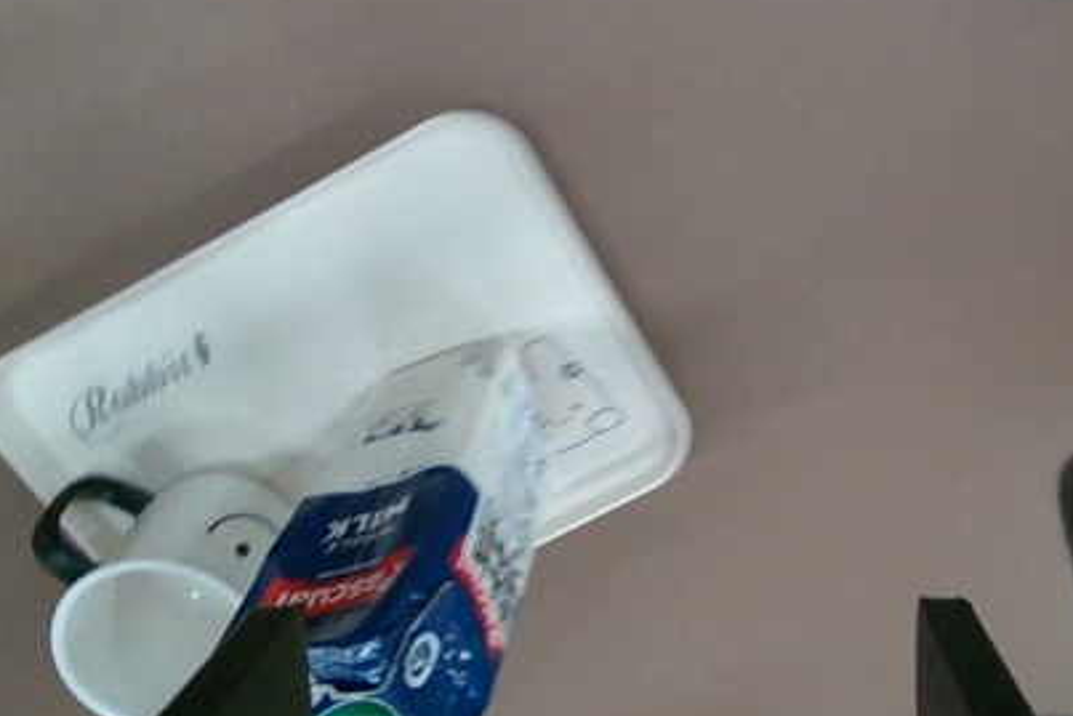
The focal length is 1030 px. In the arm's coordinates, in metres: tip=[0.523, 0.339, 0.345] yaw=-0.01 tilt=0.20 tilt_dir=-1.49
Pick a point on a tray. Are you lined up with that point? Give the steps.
Tray: pixel (355, 296)
Where the gripper would land: (634, 141)
Error right in the picture ≈ -0.137 m
Error up in the picture ≈ -0.070 m
Picture right, in the arm's axes = (cos(yaw), sin(yaw)) = (cos(-0.01), sin(-0.01)) = (1.000, -0.010)
Picture up, in the arm's axes = (-sin(yaw), cos(yaw)) = (0.010, 1.000)
Move = error right · picture right + error up · picture up = -0.137 · (1.000, -0.010) + (-0.070) · (0.010, 1.000) = (-0.138, -0.069) m
New position = tip + move = (0.523, 0.339) + (-0.138, -0.069) = (0.385, 0.270) m
Distance to move = √((-0.138)² + (-0.069)²) = 0.154 m
Lined up (within 0.02 m)? 0.154 ≥ 0.02, so no
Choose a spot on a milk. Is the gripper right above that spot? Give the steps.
Milk: pixel (414, 584)
Where the gripper would land: (634, 141)
Error right in the picture ≈ -0.069 m
Error up in the picture ≈ -0.093 m
Picture right, in the arm's axes = (cos(yaw), sin(yaw)) = (cos(-0.01), sin(-0.01)) = (1.000, -0.010)
Picture up, in the arm's axes = (-sin(yaw), cos(yaw)) = (0.010, 1.000)
Move = error right · picture right + error up · picture up = -0.069 · (1.000, -0.010) + (-0.093) · (0.010, 1.000) = (-0.070, -0.092) m
New position = tip + move = (0.523, 0.339) + (-0.070, -0.092) = (0.453, 0.247) m
Distance to move = √((-0.070)² + (-0.092)²) = 0.116 m
Lined up (within 0.02 m)? 0.116 ≥ 0.02, so no
